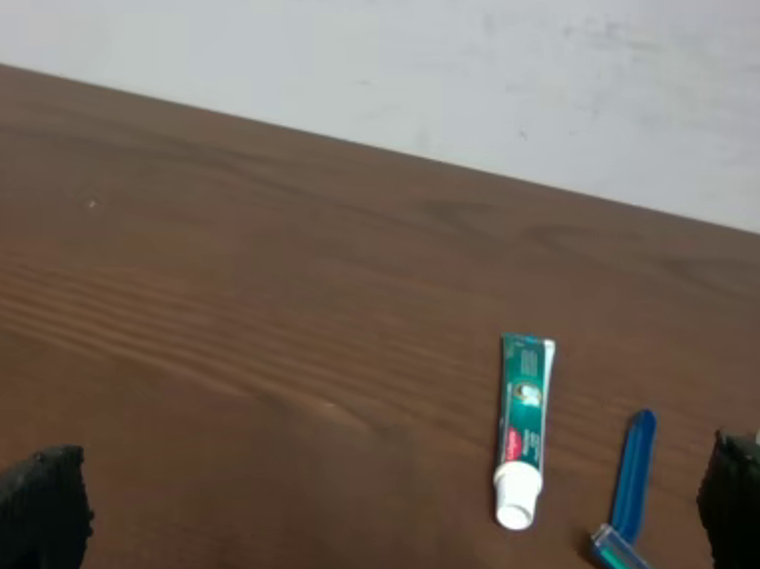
Prompt: How far is the teal toothpaste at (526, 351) displaced sideways from the gripper fingers (centimetres)?
Response: right: 8.2 centimetres

Prompt: Report the distance the teal toothpaste lies ahead of the fingertips along the gripper's heading. Measure in centimetres.
Response: about 23.7 centimetres

